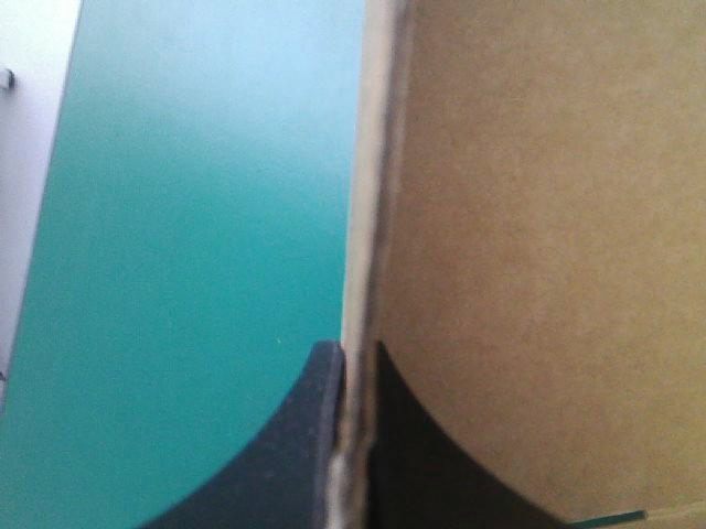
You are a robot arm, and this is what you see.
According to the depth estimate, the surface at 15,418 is 443 millimeters from the camera.
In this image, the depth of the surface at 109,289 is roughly 383 millimeters.
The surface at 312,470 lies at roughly 70 millimeters from the camera.
